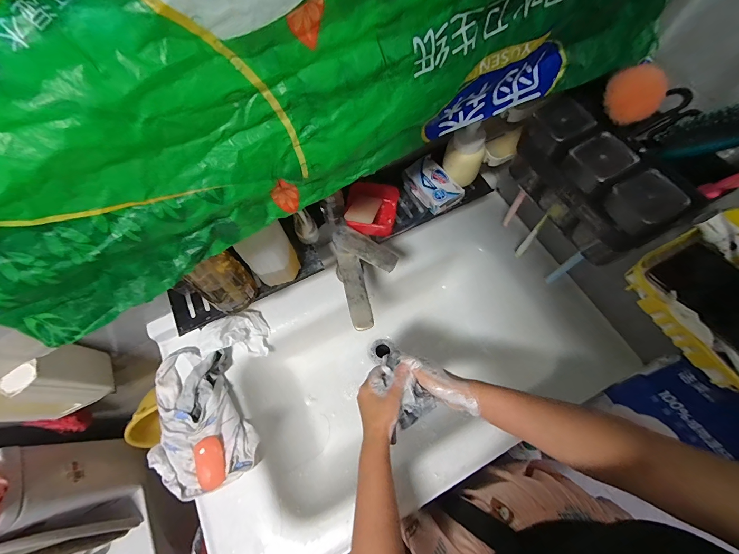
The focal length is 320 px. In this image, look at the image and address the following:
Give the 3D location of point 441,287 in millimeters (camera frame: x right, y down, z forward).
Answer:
(174, 26, 763)

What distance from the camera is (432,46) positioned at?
24.0cm

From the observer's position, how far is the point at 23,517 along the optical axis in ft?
1.917

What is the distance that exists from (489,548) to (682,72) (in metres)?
0.635

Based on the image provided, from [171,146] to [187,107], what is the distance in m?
0.029

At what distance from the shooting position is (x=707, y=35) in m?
0.352

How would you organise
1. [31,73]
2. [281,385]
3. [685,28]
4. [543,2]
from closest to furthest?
[31,73], [543,2], [685,28], [281,385]

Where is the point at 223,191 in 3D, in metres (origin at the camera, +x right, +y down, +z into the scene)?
(-0.111, -0.065, 0.240)

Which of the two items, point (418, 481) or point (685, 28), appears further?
point (418, 481)

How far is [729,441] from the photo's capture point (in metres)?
0.447

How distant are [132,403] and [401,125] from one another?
1.006 m

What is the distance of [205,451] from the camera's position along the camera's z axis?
521 millimetres

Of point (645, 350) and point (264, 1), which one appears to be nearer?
point (264, 1)

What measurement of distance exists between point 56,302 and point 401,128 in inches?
12.53

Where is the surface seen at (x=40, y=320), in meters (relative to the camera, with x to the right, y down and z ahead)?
(-0.261, 0.035, 0.250)

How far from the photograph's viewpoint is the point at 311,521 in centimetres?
50.3

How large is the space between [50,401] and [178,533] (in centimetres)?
63.4

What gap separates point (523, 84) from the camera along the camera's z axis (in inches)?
13.21

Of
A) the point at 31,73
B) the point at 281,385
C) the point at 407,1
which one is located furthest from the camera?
the point at 281,385

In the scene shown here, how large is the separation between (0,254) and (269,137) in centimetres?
18.6

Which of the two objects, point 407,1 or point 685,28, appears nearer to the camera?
point 407,1

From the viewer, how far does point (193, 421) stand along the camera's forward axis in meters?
0.532

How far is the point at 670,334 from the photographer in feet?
1.345
